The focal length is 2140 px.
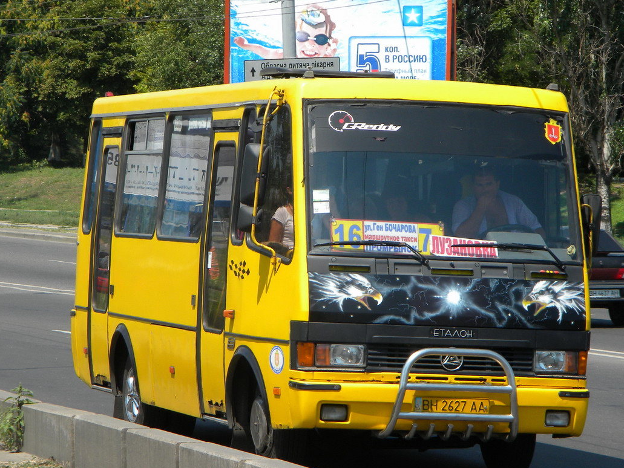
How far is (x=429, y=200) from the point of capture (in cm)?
1314

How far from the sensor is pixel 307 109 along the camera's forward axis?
13.1m

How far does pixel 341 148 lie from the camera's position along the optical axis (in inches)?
515

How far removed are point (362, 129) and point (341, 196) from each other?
55 cm

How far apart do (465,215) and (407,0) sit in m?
43.9

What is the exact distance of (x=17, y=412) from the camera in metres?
14.7

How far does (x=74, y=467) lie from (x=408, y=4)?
43.9 metres

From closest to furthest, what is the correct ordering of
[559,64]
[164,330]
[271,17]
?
1. [164,330]
2. [271,17]
3. [559,64]

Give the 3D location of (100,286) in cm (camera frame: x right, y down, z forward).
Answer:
(-182, 46, 1841)

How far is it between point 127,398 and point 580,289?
5.45 metres

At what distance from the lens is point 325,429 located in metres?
12.9

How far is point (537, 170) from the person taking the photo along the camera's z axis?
13.7m

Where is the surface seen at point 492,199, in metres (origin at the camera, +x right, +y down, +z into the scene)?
(1.13, -0.21, 13.35)

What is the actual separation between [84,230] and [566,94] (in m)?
54.7

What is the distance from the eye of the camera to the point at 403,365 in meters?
12.4

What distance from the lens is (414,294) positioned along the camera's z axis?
41.2ft

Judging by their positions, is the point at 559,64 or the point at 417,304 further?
the point at 559,64

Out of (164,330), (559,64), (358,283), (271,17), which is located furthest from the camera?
(559,64)

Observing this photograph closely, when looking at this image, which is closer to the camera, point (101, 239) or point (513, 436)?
point (513, 436)

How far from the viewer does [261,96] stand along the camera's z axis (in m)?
13.9

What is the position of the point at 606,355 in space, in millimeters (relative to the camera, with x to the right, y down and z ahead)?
(3761, 1549, 27301)

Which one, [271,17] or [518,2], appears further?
[518,2]

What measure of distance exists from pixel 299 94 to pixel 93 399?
8508 mm
